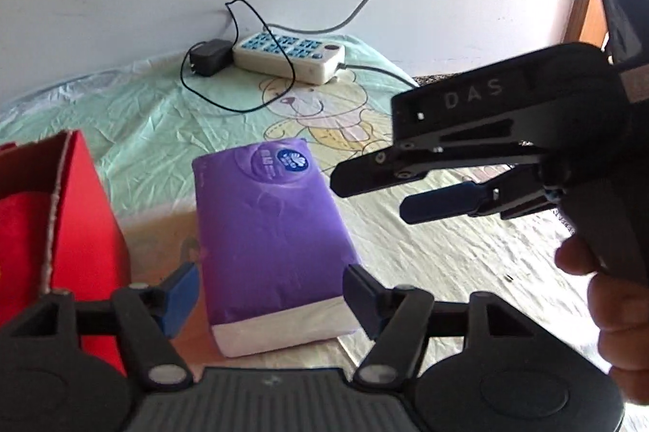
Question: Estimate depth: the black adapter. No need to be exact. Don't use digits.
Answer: fifty-one centimetres

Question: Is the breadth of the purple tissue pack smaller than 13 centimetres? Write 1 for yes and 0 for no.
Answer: 1

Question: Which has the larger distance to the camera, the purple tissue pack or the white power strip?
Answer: the white power strip

